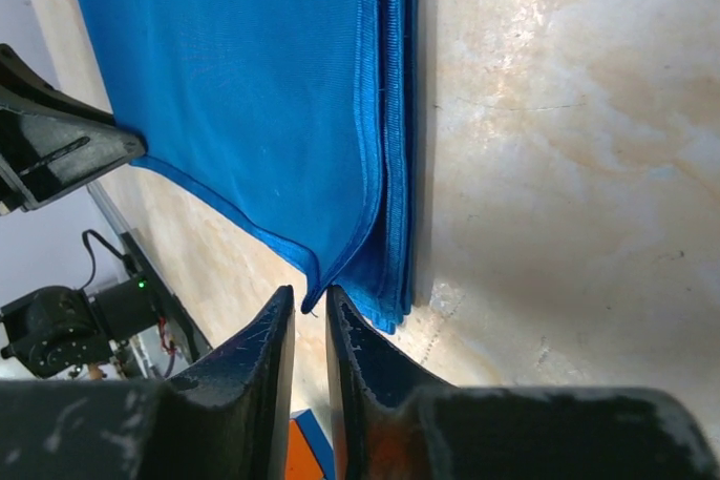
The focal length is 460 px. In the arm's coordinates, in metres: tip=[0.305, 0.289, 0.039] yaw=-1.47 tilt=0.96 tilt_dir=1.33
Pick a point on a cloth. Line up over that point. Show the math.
Cloth: pixel (255, 65)
Where the gripper would land: (340, 278)
Error right in the picture ~ -0.059 m
Error up in the picture ~ 0.058 m
Picture right, in the arm's axes = (cos(yaw), sin(yaw)) = (cos(-1.47), sin(-1.47)) = (0.101, -0.995)
Picture up, in the arm's axes = (-sin(yaw), cos(yaw)) = (0.995, 0.101)
Move = error right * picture right + error up * picture up = -0.059 * (0.101, -0.995) + 0.058 * (0.995, 0.101) = (0.052, 0.065) m
New position = tip + move = (0.305, 0.289) + (0.052, 0.065) = (0.357, 0.354) m
Length of the move = sqrt(0.052**2 + 0.065**2) = 0.083 m
Lined up already (within 0.02 m)? 0.083 >= 0.02, so no
